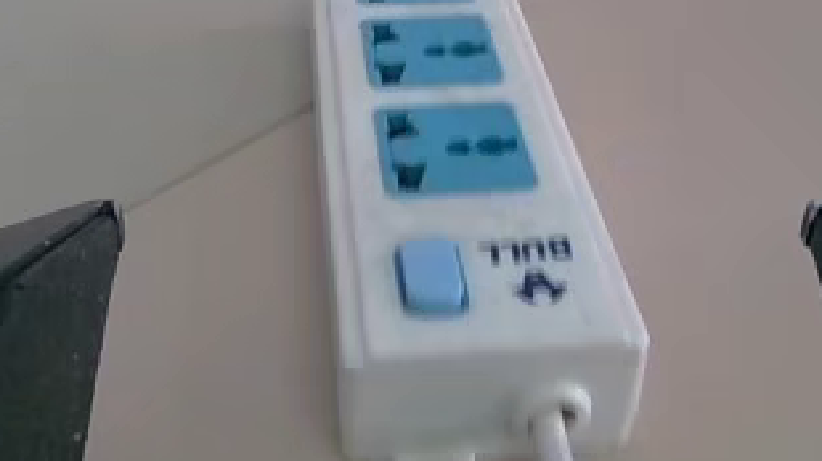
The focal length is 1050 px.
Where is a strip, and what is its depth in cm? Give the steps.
Position in the image: (465, 181)
Endpoints: (326, 201), (585, 182)
Size in pixels = √((585 − 326)² + (201 − 182)²) = 260 px
True size ≈ 5.5 cm
Distance from the camera = focal length × true size ÷ size in pixels = 1050 × 5.5 ÷ 260 = 22.2 cm
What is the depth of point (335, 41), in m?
0.27
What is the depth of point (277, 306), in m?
0.24
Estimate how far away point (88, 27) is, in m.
0.34
